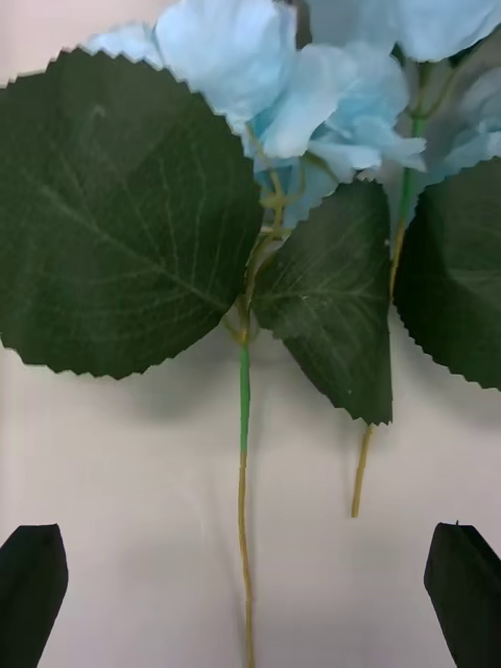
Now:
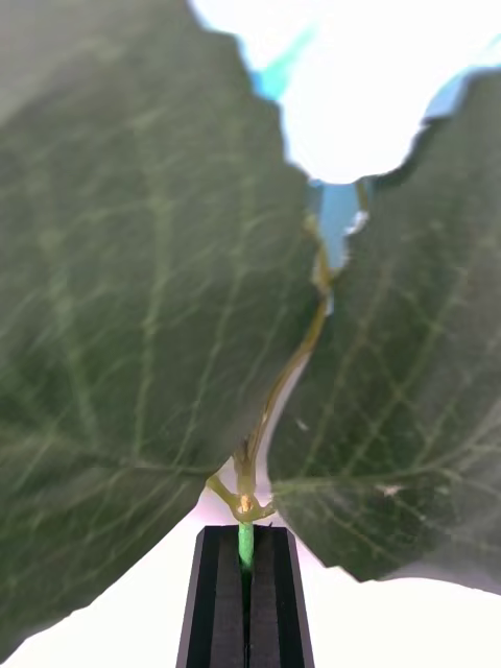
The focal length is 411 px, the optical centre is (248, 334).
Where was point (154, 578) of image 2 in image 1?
[147, 488]
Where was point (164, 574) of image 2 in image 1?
[154, 486]
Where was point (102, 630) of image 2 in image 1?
[100, 515]
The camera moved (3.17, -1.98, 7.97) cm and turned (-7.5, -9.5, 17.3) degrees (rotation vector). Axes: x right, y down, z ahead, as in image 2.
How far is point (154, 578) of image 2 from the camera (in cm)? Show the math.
In image 1: (147, 488)
Lens distortion: small
Without the rotation = (147, 488) rotated by (7.5, 9.5, -17.3) degrees = (258, 439)
Shift in y = 439 − 578 = -139 px
Pixels from centre = 439 − 334 = 105 px
Depth = (focal length × move down − pixels from centre × move ahead) / shift = (411 × (-1.98) − 105 × 7.97) / (-139) = (-813.78 − 836.85) / (-139) = -1650.63 / (-139) = 11.9 cm
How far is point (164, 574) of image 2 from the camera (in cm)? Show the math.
In image 1: (154, 486)
Lens distortion: small
Without the rotation = (154, 486) rotated by (7.5, 9.5, -17.3) degrees = (264, 436)
Shift in y = 436 − 574 = -138 px
Pixels from centre = 436 − 334 = 102 px
Depth = (focal length × move down − pixels from centre × move ahead) / shift = (411 × (-1.98) − 102 × 7.97) / (-138) = (-813.78 − 812.94) / (-138) = -1626.72 / (-138) = 11.8 cm
